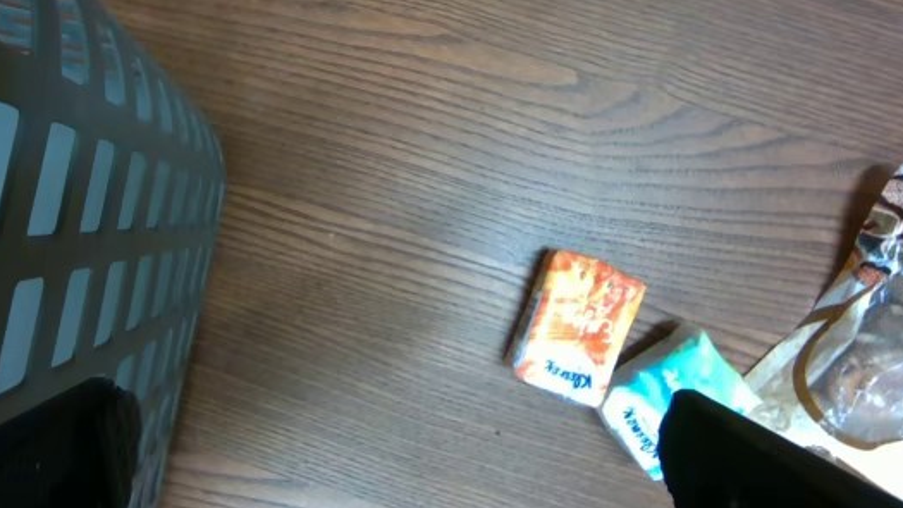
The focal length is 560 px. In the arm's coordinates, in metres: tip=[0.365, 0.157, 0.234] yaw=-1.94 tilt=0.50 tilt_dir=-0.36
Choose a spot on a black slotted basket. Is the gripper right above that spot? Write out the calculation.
Black slotted basket: pixel (26, 257)
Spot straight below the gripper: (395, 289)
Gap right in the image ≈ -0.082 m
Gap up in the image ≈ 0.025 m
Image right, in the arm's axes = (cos(yaw), sin(yaw)) = (cos(-1.94), sin(-1.94)) = (-0.361, -0.933)
Image up, in the arm's axes = (-sin(yaw), cos(yaw)) = (0.933, -0.361)
Move = gap right · image right + gap up · image up = -0.082 · (-0.361, -0.933) + 0.025 · (0.933, -0.361) = (0.053, 0.067) m
Target = tip + move = (0.365, 0.157) + (0.053, 0.067) = (0.418, 0.224) m
Length of the move = √(0.053² + 0.067²) = 0.085 m
Lined up (within 0.02 m)? 0.085 ≥ 0.02, so no
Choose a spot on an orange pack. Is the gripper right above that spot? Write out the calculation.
Orange pack: pixel (585, 298)
Spot straight below the gripper: (395, 289)
Gap right in the image ≈ 0.105 m
Gap up in the image ≈ -0.002 m
Image right, in the arm's axes = (cos(yaw), sin(yaw)) = (cos(-1.94), sin(-1.94)) = (-0.361, -0.933)
Image up, in the arm's axes = (-sin(yaw), cos(yaw)) = (0.933, -0.361)
Move = gap right · image right + gap up · image up = 0.105 · (-0.361, -0.933) + (-0.002) · (0.933, -0.361) = (-0.040, -0.097) m
Target = tip + move = (0.365, 0.157) + (-0.040, -0.097) = (0.325, 0.060) m
Length of the move = √((-0.040)² + (-0.097)²) = 0.105 m
Lined up (within 0.02 m)? 0.105 ≥ 0.02, so no
